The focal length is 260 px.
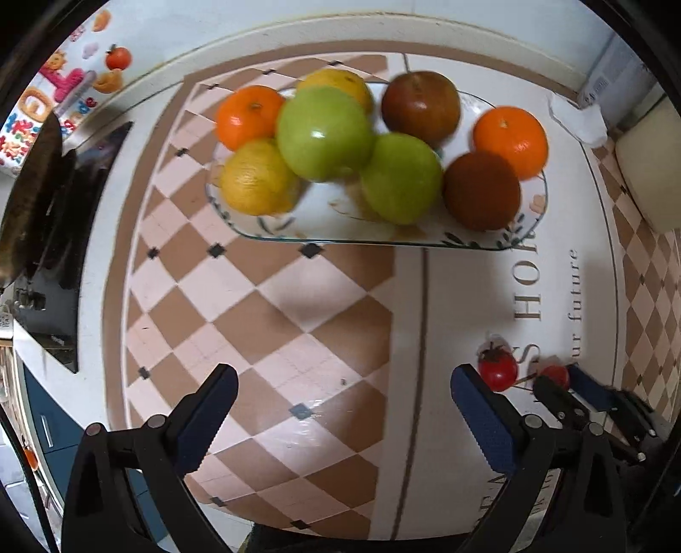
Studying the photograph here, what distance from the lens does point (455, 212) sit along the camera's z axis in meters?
0.151

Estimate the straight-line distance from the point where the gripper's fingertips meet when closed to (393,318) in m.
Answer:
0.061

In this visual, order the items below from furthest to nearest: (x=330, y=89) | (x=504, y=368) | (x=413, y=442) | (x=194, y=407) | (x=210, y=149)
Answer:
1. (x=210, y=149)
2. (x=413, y=442)
3. (x=504, y=368)
4. (x=330, y=89)
5. (x=194, y=407)

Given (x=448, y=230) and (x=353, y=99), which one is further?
(x=448, y=230)

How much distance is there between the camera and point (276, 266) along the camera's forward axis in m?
0.192

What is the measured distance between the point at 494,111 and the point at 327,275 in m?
0.181

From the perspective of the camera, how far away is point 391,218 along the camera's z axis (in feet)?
0.509

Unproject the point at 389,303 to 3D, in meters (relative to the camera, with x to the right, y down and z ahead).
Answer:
(0.032, 0.010, 0.180)

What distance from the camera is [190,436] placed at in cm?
6.2

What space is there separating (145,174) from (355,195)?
26.4 cm

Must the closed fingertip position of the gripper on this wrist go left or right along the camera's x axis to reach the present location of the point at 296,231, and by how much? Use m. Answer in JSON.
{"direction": "left", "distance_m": 0.031}

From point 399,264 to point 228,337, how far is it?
0.142m

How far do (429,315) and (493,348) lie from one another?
2.27 inches

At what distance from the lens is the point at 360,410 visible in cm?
17.2

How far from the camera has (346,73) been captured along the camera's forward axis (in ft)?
0.459

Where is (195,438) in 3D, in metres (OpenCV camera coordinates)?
(-0.048, 0.049, 0.065)

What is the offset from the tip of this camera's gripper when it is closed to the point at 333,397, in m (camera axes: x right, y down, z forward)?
(-0.007, 0.042, 0.044)

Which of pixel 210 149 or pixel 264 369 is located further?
pixel 210 149

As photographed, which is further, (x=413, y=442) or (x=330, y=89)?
(x=413, y=442)

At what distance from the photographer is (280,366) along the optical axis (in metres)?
0.182

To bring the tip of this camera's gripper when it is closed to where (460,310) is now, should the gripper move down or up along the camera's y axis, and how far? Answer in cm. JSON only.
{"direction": "up", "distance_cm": 1.9}

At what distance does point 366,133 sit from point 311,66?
0.689 feet

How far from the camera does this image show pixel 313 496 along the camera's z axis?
0.163m

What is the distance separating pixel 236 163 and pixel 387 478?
0.250 m

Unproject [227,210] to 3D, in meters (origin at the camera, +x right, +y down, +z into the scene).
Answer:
(-0.085, -0.058, 0.174)

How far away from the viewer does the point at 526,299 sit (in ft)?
0.554

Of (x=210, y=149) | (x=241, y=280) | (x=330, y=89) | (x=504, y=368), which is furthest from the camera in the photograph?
(x=210, y=149)
